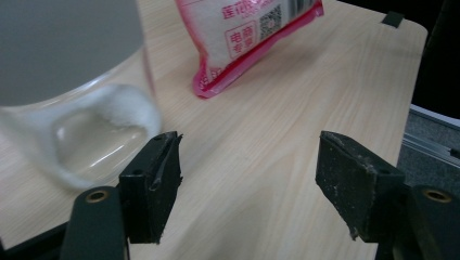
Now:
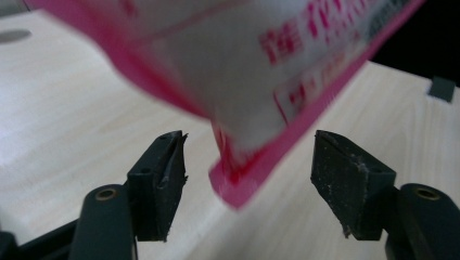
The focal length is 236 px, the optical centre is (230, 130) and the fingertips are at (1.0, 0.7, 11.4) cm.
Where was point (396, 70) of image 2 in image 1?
[361, 8]
